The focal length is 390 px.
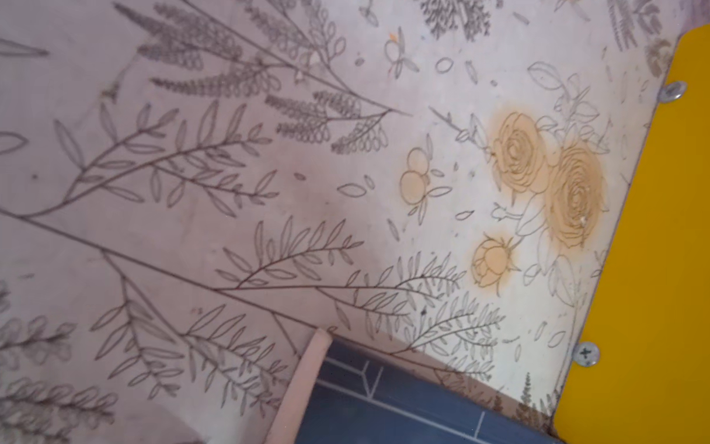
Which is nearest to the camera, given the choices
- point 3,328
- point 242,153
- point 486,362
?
point 3,328

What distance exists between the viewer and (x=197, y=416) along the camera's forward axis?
90 mm

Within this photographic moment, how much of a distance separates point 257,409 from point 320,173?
60 mm

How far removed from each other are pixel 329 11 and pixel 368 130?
3.0cm

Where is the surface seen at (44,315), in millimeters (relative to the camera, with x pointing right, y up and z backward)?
(-62, -18, -76)

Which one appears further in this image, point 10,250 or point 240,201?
point 240,201

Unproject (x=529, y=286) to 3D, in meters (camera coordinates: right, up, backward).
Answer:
(0.070, -0.025, -0.155)

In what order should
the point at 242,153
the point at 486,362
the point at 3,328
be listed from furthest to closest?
1. the point at 486,362
2. the point at 242,153
3. the point at 3,328

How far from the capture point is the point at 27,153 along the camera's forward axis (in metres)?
0.075

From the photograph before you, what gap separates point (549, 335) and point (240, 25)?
15.6 centimetres

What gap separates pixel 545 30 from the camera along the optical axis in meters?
0.154

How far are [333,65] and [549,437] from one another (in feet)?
0.501

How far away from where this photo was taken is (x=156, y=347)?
0.282 feet

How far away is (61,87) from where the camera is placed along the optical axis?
78mm

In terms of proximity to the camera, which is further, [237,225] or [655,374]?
[655,374]

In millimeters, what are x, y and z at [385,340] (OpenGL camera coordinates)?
(9, -35, -119)

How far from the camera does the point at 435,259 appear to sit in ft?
0.423

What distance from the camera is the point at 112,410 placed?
81mm

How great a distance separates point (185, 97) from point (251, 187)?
0.023 m

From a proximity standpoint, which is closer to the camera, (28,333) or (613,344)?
(28,333)

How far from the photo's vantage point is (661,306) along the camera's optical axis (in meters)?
0.156

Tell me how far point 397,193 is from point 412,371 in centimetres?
5.4

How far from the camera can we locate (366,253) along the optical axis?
0.377 feet
